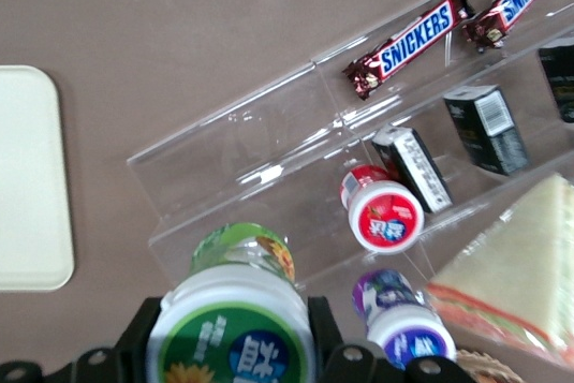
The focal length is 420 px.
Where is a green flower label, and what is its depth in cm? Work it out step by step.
Pixel: (233, 363)
Opposite edges: (159, 367), (307, 361)
Span in pixels = sqrt((307 - 159)^2 + (367 - 361)^2) = 148 px
Physical span: about 4.4 cm
Depth = focal length * physical span / span in pixels = 420 * 4.4 / 148 = 12.5 cm
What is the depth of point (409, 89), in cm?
46.5
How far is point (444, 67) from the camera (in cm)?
46.1
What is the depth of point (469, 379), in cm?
9.5
